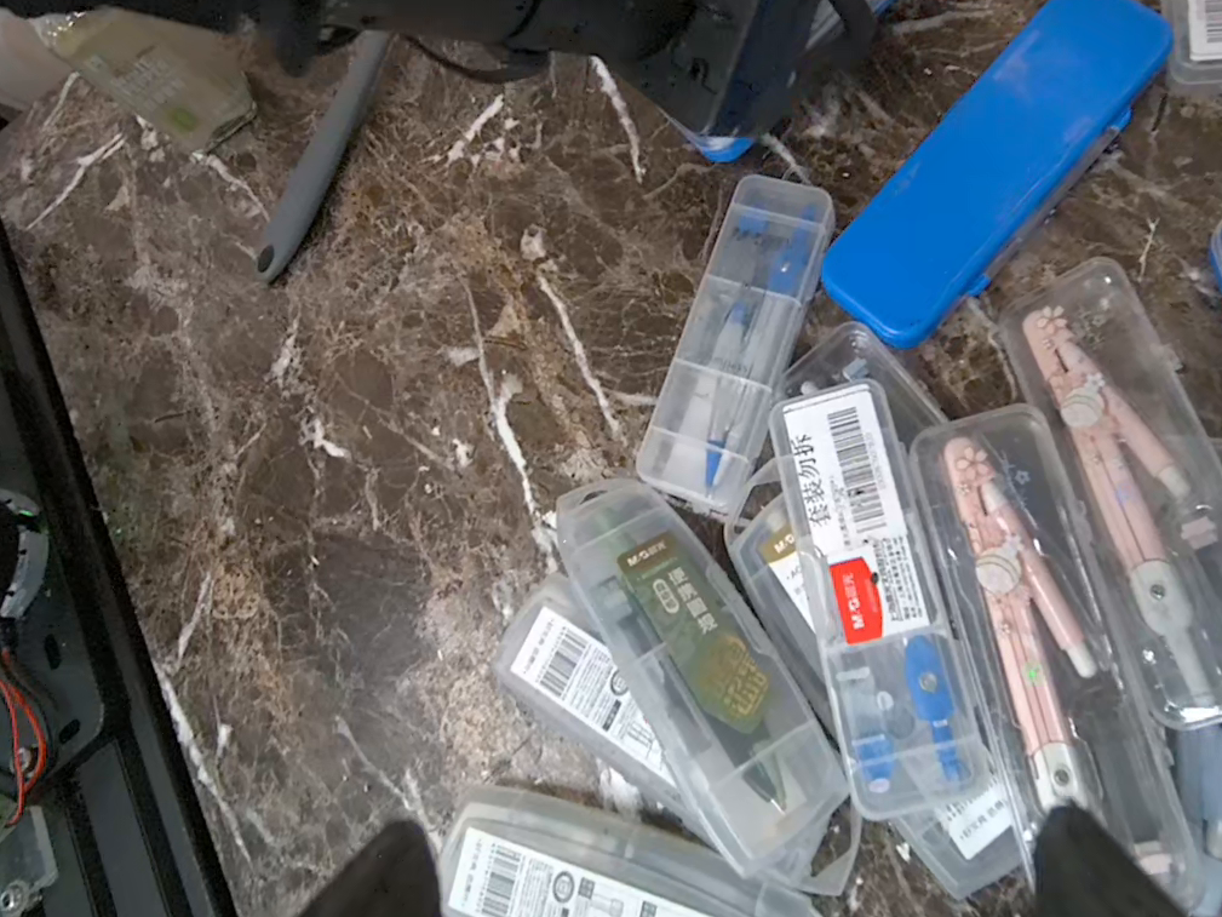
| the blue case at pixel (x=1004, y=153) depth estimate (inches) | 12.2 |
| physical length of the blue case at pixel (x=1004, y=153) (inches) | 6.2 |
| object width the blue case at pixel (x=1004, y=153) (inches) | 2.1 |
